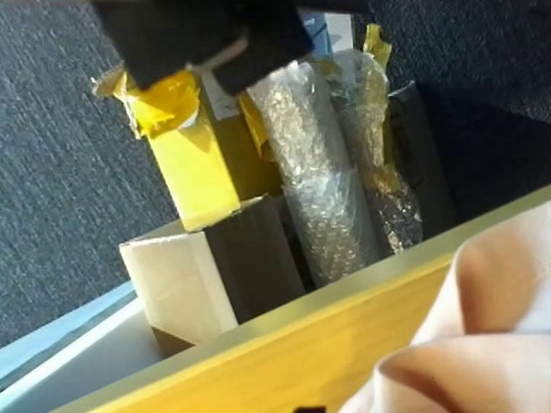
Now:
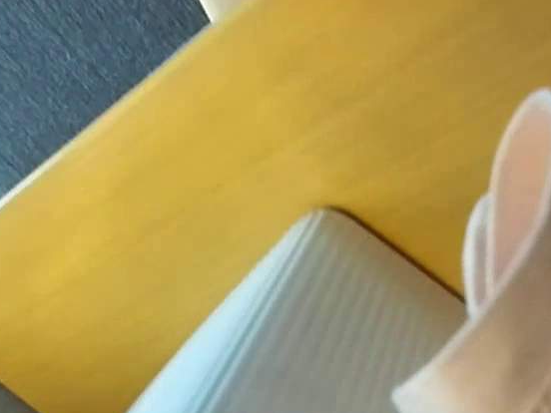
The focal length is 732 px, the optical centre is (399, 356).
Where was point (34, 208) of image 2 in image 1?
out of view
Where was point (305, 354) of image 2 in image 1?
out of view
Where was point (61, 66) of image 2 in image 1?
[9, 277]
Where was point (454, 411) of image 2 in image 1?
moved
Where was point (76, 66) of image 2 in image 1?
[24, 279]
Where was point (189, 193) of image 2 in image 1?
out of view
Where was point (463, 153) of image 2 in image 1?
out of view
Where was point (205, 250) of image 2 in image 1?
out of view
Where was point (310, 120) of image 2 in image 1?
out of view
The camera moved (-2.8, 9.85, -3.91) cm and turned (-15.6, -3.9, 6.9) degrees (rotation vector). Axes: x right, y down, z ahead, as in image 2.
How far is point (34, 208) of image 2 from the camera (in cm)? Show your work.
Match in image 1: out of view, so can't triangulate
Depth: about 36.6 cm
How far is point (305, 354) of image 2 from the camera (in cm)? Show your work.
Match in image 1: out of view, so can't triangulate
Depth: about 26.3 cm
